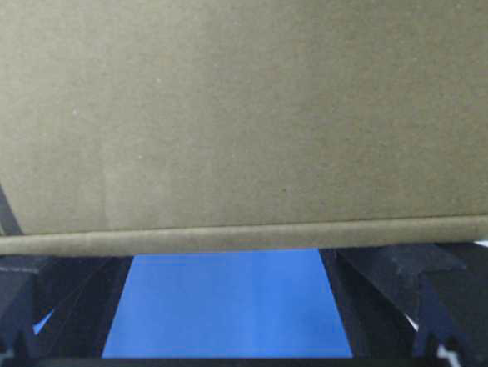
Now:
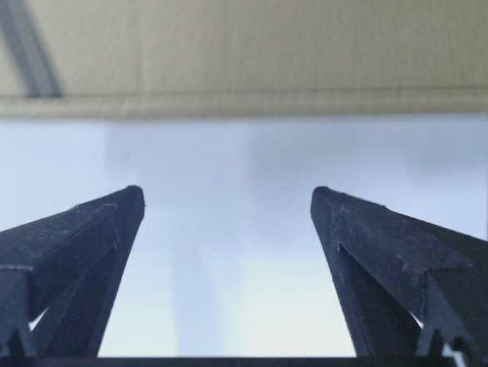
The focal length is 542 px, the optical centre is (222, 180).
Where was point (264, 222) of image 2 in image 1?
out of view
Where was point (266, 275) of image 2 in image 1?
out of view
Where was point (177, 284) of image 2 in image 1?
out of view
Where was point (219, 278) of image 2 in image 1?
out of view
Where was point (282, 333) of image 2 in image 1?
out of view
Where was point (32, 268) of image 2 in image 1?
on the gripper
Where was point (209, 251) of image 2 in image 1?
out of view
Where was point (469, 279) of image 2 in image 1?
on the gripper
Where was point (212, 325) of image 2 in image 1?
out of view
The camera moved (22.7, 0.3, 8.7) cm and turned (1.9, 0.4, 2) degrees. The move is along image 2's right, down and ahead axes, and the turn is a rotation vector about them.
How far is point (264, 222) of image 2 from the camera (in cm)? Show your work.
Match in image 1: out of view, so can't triangulate
Depth by eye ~ 22.2 cm
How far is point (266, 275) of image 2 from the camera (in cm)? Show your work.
Match in image 1: out of view, so can't triangulate
Depth by eye ~ 22.9 cm
